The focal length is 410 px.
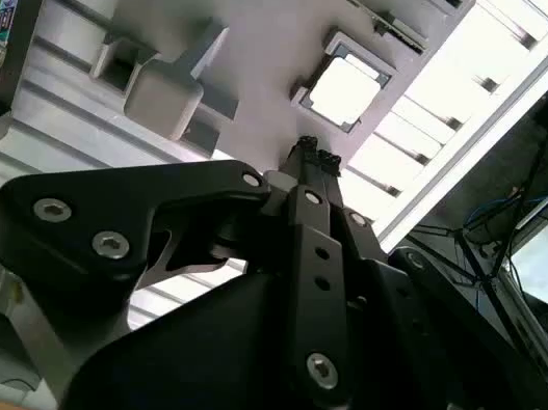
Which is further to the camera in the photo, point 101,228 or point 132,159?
point 132,159

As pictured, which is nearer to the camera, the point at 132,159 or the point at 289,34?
the point at 289,34

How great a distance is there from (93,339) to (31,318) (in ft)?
0.041

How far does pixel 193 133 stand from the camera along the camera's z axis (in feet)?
1.062

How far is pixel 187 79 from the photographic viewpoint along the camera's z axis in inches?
7.59

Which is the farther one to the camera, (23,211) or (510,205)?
(510,205)

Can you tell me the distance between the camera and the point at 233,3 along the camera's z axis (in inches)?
11.51

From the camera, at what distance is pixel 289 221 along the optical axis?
0.108 meters

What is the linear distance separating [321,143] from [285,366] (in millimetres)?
299

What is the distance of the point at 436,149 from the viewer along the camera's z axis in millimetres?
358

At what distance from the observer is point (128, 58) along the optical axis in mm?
307

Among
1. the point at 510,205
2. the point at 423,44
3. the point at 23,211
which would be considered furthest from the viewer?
the point at 510,205

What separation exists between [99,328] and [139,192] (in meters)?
0.031

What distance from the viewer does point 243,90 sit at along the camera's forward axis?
12.87 inches

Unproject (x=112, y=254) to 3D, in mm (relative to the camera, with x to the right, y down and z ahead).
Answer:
(-28, 9, 72)

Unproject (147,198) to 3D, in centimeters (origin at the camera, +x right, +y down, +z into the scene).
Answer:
(-2.7, -0.1, 8.9)

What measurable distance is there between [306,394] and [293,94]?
0.282m

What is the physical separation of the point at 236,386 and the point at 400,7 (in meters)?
0.298

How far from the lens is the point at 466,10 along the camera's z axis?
288 mm

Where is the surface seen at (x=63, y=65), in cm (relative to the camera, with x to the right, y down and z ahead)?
(-16.8, -11.2, 32.7)

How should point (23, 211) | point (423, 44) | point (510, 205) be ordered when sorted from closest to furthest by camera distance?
point (23, 211), point (423, 44), point (510, 205)

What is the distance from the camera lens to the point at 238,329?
7.4 cm

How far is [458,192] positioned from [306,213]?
1.396 meters
